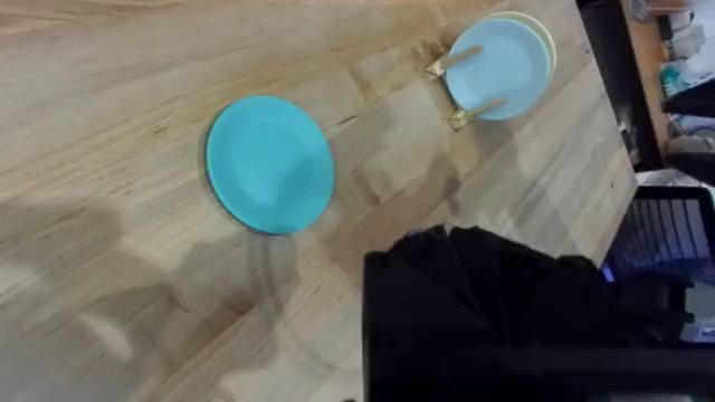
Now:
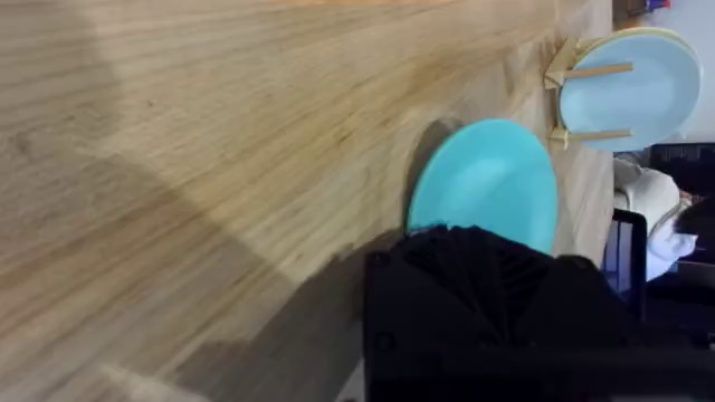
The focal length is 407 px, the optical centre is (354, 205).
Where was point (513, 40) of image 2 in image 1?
[361, 52]
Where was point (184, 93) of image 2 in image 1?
[41, 117]
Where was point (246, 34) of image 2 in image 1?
[77, 87]
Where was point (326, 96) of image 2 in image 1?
[141, 110]
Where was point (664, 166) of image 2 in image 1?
out of view
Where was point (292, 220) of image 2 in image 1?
[119, 174]
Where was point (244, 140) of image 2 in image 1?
[80, 135]
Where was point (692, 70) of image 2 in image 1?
[531, 38]
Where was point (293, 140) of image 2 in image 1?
[116, 134]
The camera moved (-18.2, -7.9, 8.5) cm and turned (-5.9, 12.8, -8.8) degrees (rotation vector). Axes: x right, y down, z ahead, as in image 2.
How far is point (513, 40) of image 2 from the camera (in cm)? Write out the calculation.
Same point in image 1: (361, 52)
Lens distortion: small
Corrected for the turn = (361, 52) rotated by (5.9, -12.8, 8.8) degrees = (296, -5)
Disparity in x = 296 - 513 = -217 px
Pixels from centre = 296 - 354 = -58 px
Depth = (focal length * move right - pixels from centre * move ahead) / disparity = (407 * (-18.2) - (-58) * 8.5) / (-217) = (-7407.4 - (-493)) / (-217) = -6914.4 / (-217) = 31.9 cm
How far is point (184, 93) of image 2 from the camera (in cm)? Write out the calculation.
Same point in image 1: (41, 117)
Lens distortion: small
Corrected for the turn = (41, 117) rotated by (5.9, -12.8, 8.8) degrees = (-127, -25)
Disparity in x = -127 - 184 = -311 px
Pixels from centre = -127 - 354 = -481 px
Depth = (focal length * move right - pixels from centre * move ahead) / disparity = (407 * (-18.2) - (-481) * 8.5) / (-311) = (-7407.4 - (-4088.5)) / (-311) = -3318.9 / (-311) = 10.7 cm
